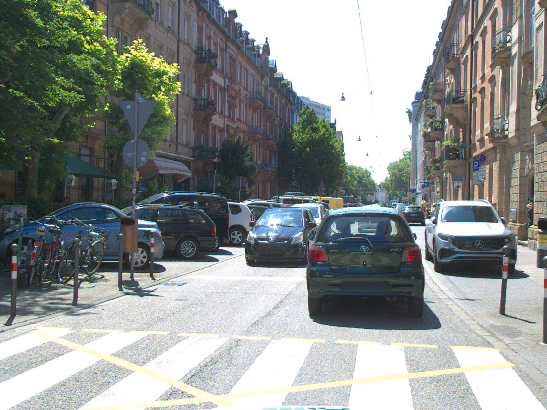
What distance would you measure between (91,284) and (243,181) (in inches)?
1076

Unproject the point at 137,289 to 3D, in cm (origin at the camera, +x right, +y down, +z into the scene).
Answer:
(-253, 149, 1025)

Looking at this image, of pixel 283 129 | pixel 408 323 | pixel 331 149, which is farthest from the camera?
pixel 283 129

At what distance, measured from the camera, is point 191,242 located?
15.8m

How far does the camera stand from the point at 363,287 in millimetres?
7189

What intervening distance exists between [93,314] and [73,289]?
6.71 feet

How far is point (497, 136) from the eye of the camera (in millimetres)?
27380

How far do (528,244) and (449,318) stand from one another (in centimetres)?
1472

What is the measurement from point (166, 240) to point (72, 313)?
511 centimetres

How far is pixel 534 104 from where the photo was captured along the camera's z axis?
19461 mm

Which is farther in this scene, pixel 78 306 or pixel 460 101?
pixel 460 101

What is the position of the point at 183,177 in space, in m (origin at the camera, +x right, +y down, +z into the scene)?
(-6.45, -1.90, 39.72)

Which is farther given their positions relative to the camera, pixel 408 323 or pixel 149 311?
pixel 149 311

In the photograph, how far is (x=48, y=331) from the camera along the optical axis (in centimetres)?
686

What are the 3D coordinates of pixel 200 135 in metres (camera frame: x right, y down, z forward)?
(-5.84, -5.32, 44.20)

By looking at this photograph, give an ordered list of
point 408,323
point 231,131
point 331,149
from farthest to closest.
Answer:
1. point 331,149
2. point 231,131
3. point 408,323

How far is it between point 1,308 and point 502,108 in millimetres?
23886

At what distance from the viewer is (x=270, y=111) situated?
6932 cm

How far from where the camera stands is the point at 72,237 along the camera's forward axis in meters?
11.1

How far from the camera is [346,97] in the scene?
1604 inches

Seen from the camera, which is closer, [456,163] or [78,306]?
[78,306]

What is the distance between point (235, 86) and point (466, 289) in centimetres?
4520

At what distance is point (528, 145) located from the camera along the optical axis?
67.7 feet
